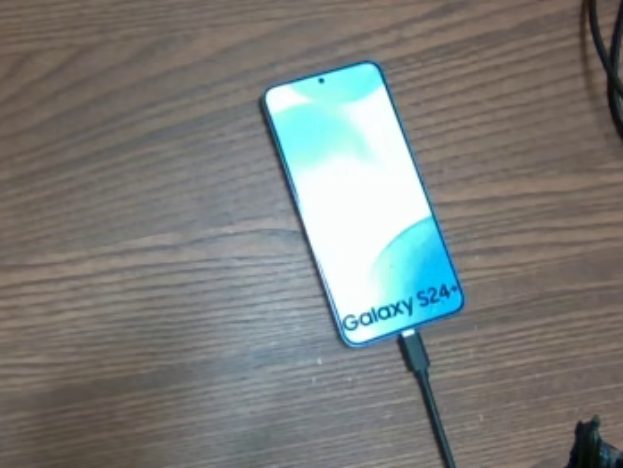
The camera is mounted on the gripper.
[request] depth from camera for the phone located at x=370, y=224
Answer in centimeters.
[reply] 33 cm
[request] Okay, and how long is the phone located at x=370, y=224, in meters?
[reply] 0.16 m
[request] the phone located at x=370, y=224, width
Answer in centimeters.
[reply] 7 cm
